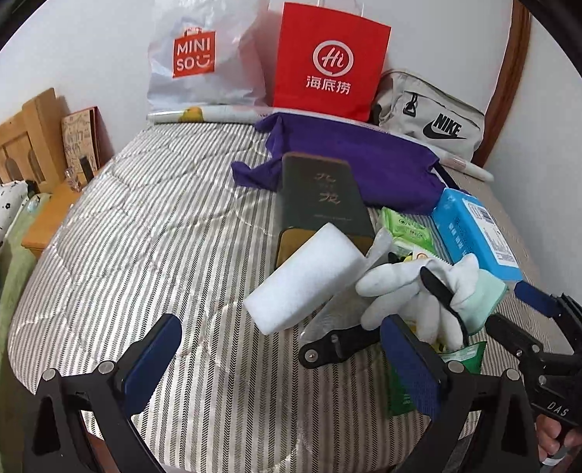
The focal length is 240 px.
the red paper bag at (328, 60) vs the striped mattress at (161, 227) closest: The striped mattress
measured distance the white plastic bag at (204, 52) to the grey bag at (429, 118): 50 centimeters
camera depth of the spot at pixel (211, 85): 37 centimeters
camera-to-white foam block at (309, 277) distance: 14 centimeters
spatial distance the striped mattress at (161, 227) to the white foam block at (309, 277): 18 centimeters
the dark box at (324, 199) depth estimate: 20 centimeters
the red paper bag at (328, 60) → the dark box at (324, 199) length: 39 centimeters
